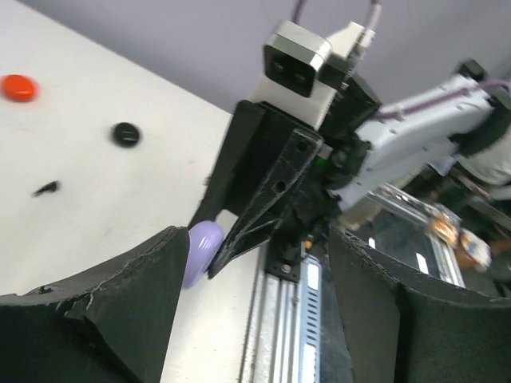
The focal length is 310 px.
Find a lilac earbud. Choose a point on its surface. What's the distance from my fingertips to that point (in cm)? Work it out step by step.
Where the fingertips would meet: pixel (256, 232), depth ≈ 14.9 cm
Lilac earbud: pixel (206, 234), depth ≈ 20.6 cm
Forward = object depth − fingertip depth = 20.6 − 14.9 = 5.7 cm
Right of the fingertips ≈ -3.3 cm
Down from the fingertips ≈ 0.8 cm
Straight-line distance = √(forward² + right² + down²) = √(5.7² + (-3.3)² + 0.8²) = 6.6 cm
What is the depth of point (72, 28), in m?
0.677
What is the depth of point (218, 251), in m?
0.215
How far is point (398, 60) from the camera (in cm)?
64.9
